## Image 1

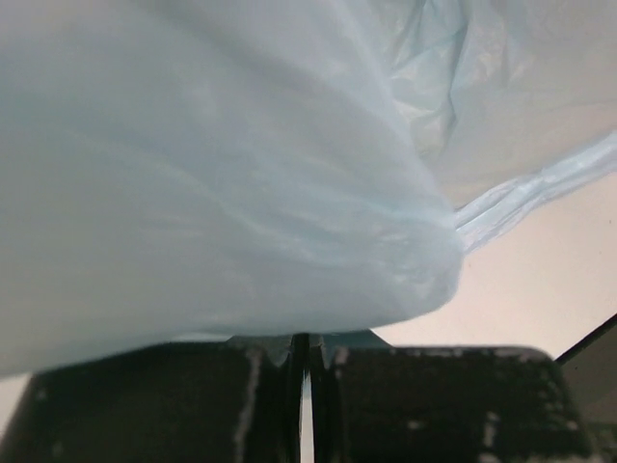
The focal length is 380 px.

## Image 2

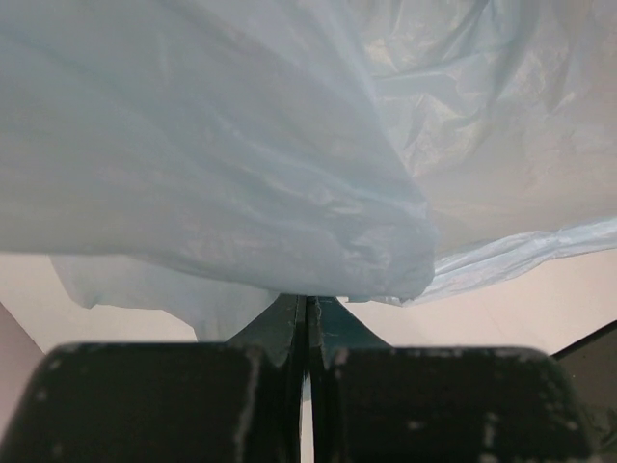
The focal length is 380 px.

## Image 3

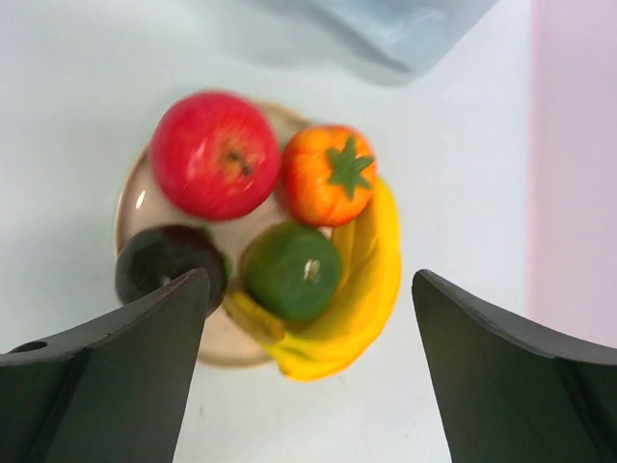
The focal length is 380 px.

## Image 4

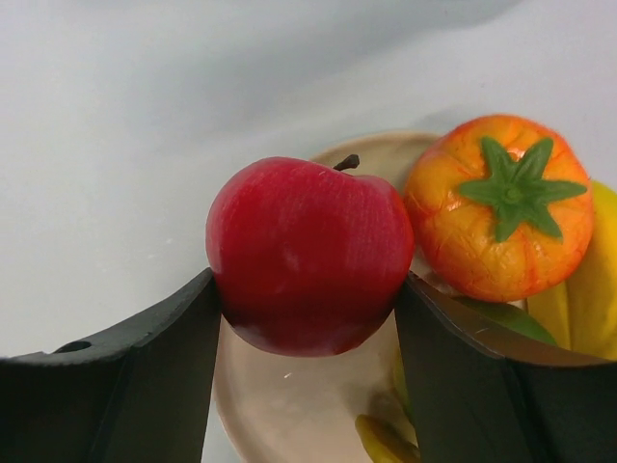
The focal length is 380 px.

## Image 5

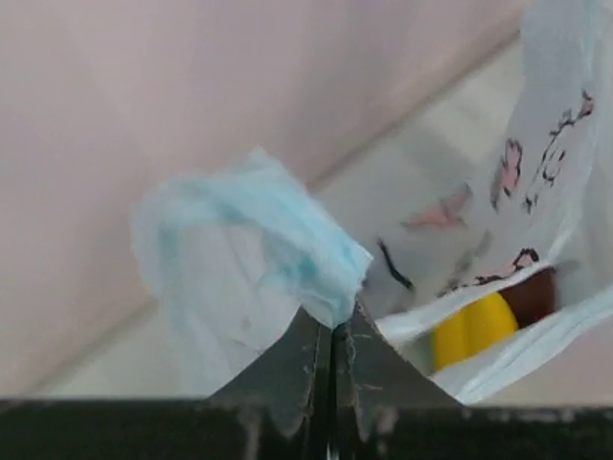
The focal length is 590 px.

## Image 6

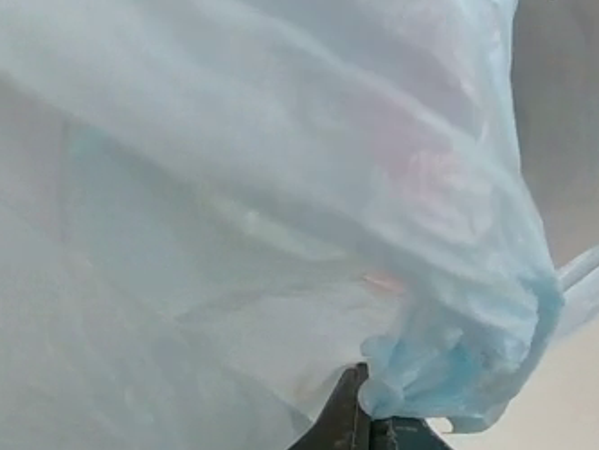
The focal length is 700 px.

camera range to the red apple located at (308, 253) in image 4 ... 0.111 m
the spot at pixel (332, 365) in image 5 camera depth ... 0.097 m
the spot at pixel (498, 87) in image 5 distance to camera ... 0.602 m
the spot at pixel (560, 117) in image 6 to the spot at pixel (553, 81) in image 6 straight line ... 0.021 m
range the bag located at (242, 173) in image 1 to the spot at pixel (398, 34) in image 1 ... 0.145 m
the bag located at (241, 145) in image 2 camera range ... 0.260 m
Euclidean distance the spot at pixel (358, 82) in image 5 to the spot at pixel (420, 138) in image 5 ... 0.097 m
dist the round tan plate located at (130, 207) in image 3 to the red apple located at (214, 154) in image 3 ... 0.080 m
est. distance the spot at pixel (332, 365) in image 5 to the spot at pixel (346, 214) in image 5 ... 0.439 m
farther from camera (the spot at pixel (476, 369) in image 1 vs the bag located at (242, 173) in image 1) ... the bag located at (242, 173) in image 1
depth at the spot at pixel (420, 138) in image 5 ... 0.577 m
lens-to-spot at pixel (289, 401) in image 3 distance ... 0.335 m
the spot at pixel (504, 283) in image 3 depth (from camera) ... 0.545 m
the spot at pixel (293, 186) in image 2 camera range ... 0.259 m
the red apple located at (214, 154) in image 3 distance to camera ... 0.206 m
